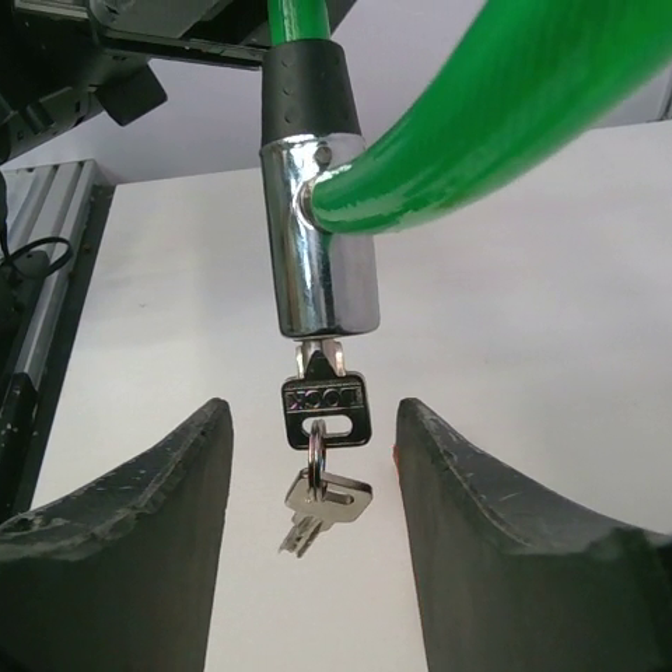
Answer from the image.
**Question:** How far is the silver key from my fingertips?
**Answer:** The gap is 1.2 inches.

